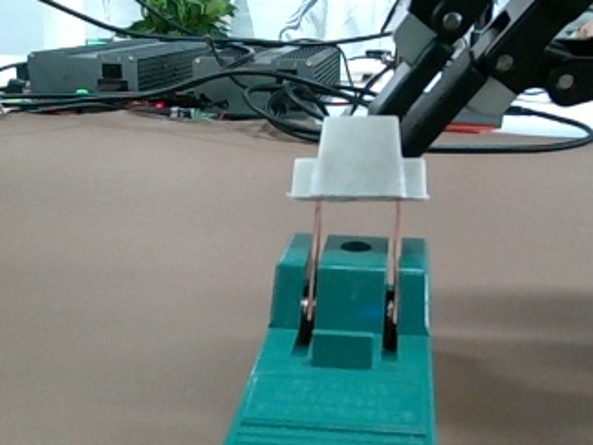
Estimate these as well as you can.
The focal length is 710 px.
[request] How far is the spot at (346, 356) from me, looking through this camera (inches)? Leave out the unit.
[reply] 6.8
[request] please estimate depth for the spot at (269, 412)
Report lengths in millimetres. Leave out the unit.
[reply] 155
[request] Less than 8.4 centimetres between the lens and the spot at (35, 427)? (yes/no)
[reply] No.
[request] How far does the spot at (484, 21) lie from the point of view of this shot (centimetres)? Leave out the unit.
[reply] 23.2
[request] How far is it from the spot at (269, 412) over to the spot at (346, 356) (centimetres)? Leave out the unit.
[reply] 2.7
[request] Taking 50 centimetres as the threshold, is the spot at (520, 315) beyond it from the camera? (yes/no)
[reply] No.
